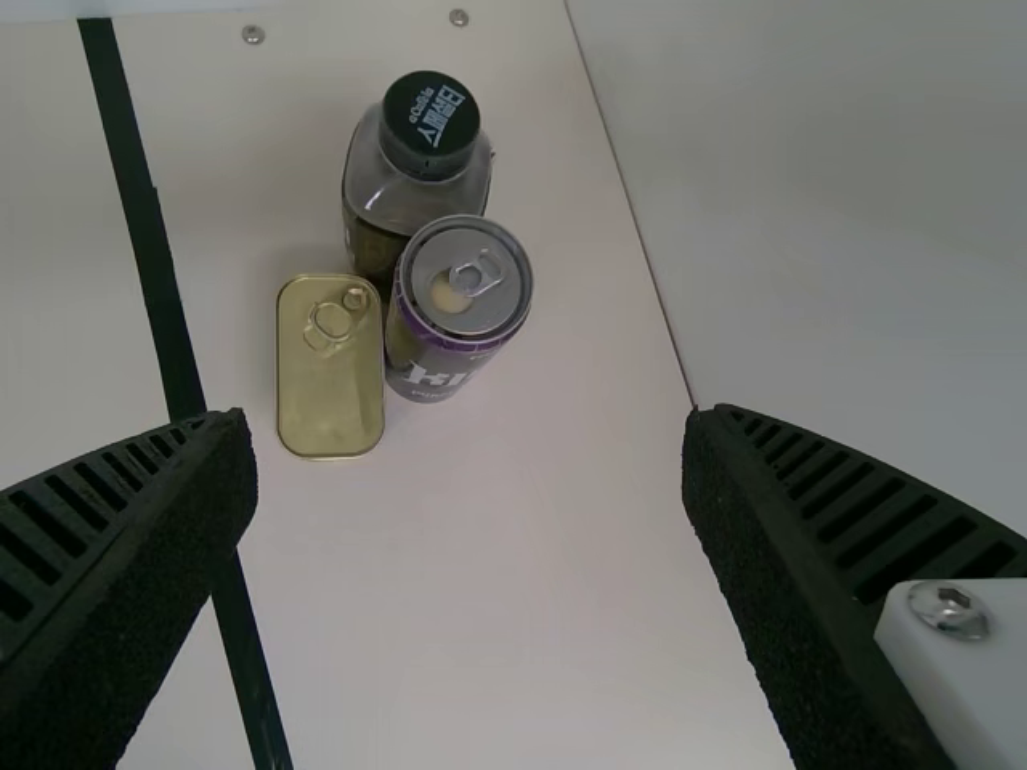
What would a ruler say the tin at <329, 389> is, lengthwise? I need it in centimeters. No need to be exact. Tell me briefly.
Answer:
Around 10cm long.
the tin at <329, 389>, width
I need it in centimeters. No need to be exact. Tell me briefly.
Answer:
Close to 6cm.
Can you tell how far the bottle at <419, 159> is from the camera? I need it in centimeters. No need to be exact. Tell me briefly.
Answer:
Depth: 25cm.
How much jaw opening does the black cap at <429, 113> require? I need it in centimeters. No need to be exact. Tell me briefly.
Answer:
Something like 4cm.
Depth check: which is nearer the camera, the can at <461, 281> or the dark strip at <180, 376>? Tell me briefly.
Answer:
The can is the nearer one.
